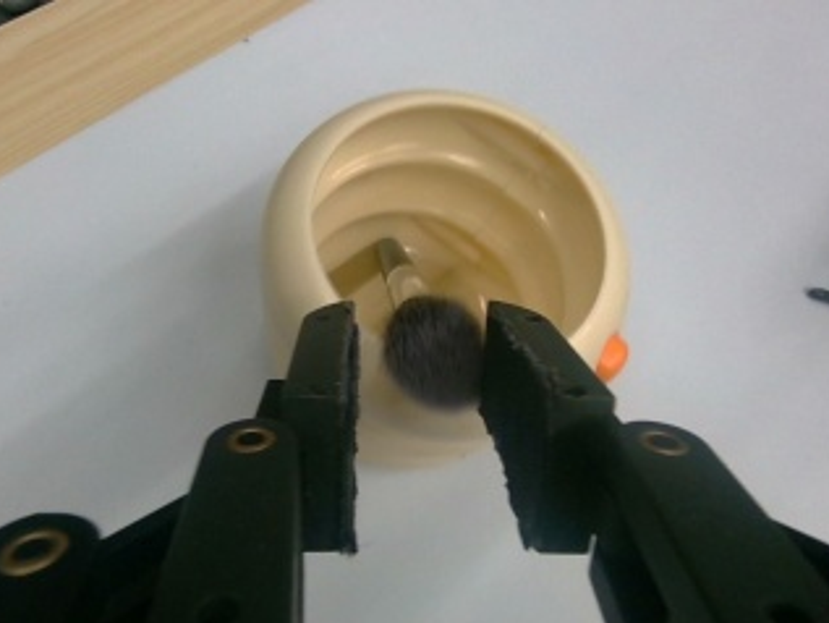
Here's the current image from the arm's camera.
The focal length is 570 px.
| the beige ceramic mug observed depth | 18.6 cm |
